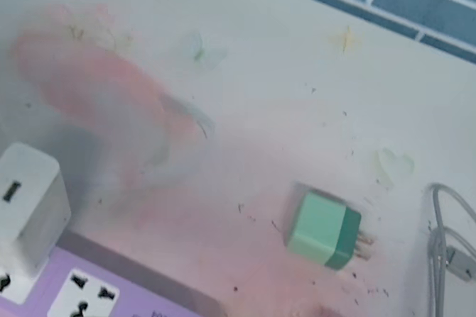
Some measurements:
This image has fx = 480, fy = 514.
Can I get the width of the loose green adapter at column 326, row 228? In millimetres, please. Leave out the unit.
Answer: 57
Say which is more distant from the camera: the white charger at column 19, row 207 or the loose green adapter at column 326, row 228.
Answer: loose green adapter
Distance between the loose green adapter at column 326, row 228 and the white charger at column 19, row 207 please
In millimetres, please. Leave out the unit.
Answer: 218
